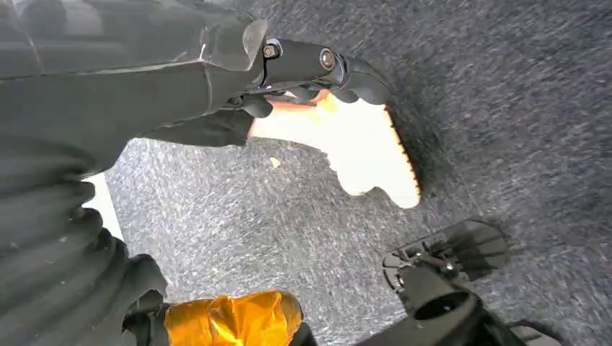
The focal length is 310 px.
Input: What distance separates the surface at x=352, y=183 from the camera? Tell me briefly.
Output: From the viewpoint of this photo, the surface at x=352, y=183 is 64.1 cm away.
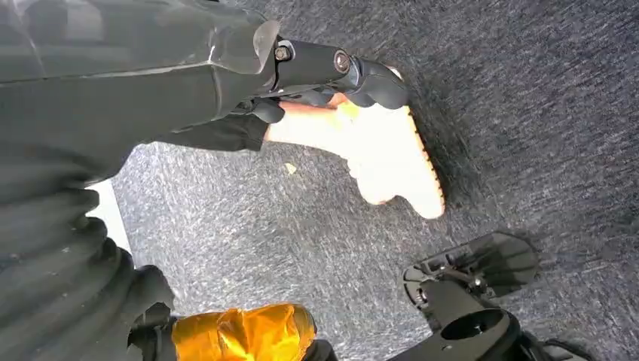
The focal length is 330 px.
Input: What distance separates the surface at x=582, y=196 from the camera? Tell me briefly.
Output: From the viewpoint of this photo, the surface at x=582, y=196 is 49.1 cm away.
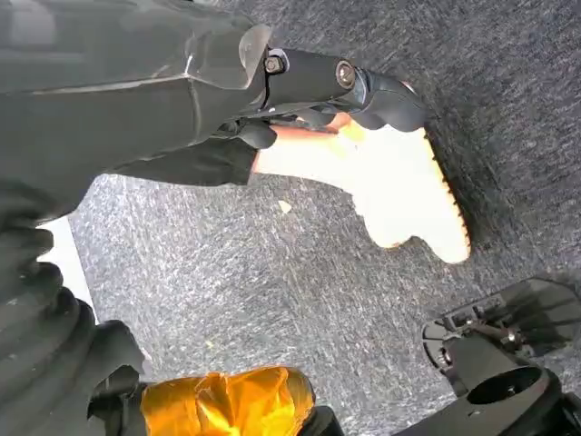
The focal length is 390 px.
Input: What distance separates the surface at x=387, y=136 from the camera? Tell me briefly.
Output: From the viewpoint of this photo, the surface at x=387, y=136 is 49.6 cm away.
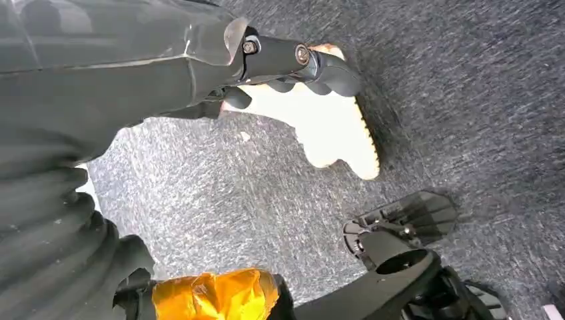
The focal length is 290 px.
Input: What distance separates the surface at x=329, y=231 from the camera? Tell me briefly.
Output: From the viewpoint of this photo, the surface at x=329, y=231 is 70.8 cm away.
